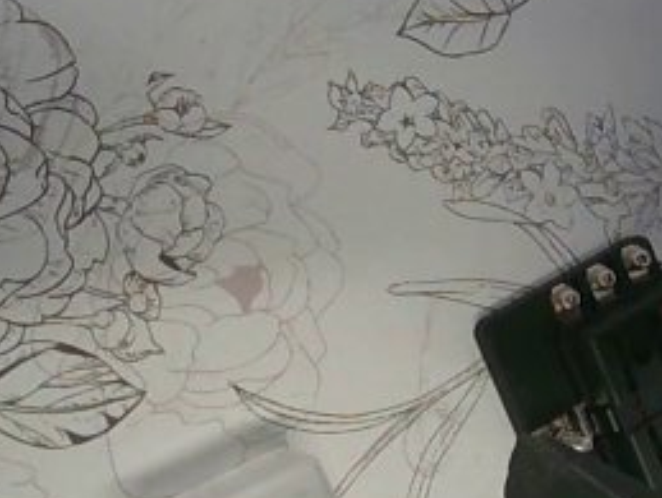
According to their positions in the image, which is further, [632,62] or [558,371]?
[632,62]

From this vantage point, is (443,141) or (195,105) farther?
(443,141)

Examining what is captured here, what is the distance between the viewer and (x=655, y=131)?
0.344 metres

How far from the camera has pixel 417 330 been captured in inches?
11.70

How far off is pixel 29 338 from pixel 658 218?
208 millimetres

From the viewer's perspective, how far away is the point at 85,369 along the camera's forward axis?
253 mm

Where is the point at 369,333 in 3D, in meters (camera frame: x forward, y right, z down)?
(0.290, 0.011, 0.025)

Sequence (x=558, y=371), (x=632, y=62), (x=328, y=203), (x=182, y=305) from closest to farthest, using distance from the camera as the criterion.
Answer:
(x=182, y=305)
(x=328, y=203)
(x=558, y=371)
(x=632, y=62)

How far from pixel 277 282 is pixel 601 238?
11.3 cm

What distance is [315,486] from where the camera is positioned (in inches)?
10.19

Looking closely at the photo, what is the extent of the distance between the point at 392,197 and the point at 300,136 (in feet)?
0.109

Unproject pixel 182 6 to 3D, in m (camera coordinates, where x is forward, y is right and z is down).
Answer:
(0.276, -0.041, -0.066)

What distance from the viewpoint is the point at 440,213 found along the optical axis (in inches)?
12.00

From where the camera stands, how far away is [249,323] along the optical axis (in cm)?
27.4

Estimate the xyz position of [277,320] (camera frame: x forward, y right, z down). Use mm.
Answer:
(278, -15, 20)

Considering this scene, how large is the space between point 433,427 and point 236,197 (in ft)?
0.293

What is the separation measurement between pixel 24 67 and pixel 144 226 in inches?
2.00

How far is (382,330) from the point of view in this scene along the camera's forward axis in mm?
292

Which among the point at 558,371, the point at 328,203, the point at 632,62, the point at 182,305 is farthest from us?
the point at 632,62

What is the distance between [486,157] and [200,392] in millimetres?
116

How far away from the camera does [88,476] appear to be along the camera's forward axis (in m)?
0.250

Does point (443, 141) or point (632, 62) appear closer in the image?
point (443, 141)

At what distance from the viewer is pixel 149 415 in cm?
25.9
